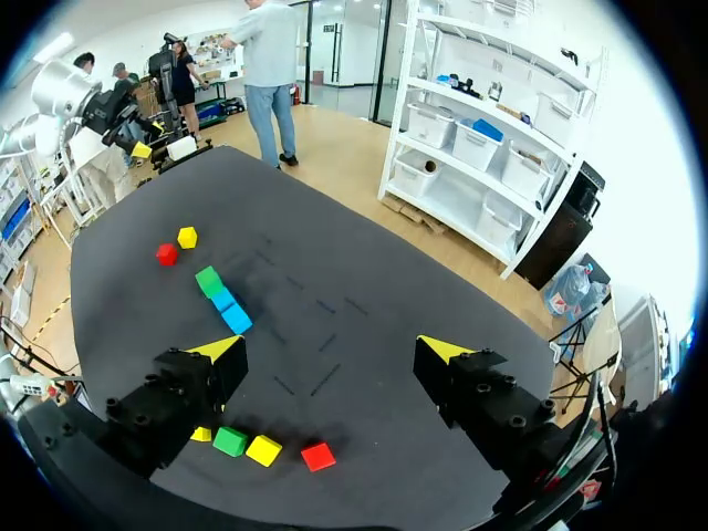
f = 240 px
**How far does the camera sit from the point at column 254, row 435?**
21.7 cm

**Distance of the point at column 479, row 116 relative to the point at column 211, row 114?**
342.8 cm

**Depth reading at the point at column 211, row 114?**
262.7 cm

